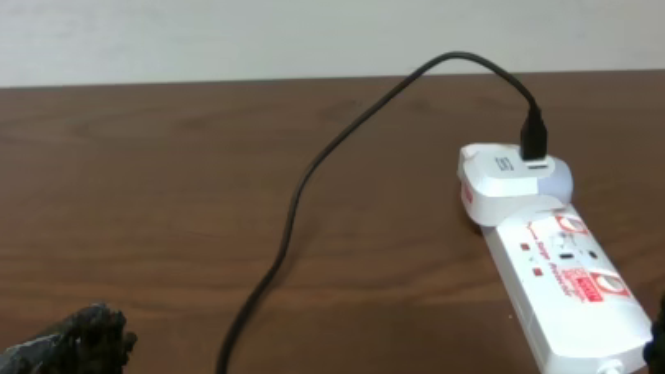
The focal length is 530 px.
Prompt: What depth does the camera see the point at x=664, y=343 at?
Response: 86 mm

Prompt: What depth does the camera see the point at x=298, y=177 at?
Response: 444 mm

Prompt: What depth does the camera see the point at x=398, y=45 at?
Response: 596 mm

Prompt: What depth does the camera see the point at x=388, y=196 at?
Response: 418 mm

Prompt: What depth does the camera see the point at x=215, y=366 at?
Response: 296 mm

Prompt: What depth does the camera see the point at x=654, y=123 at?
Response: 498 mm

